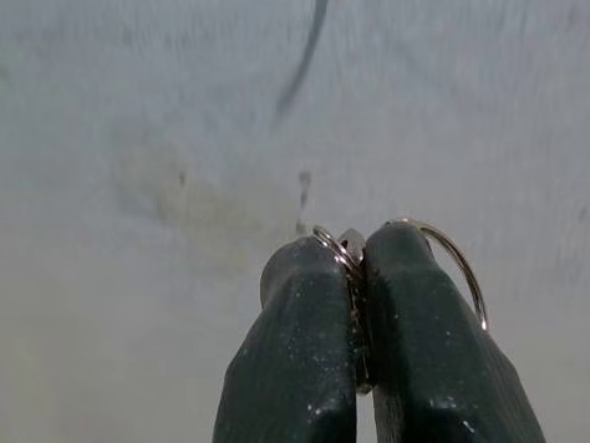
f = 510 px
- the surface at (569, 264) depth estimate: 7.4 inches.
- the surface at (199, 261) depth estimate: 10.5 inches.
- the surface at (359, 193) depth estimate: 8.4 inches.
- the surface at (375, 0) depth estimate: 7.2 inches.
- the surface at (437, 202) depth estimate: 7.8 inches.
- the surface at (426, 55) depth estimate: 7.1 inches.
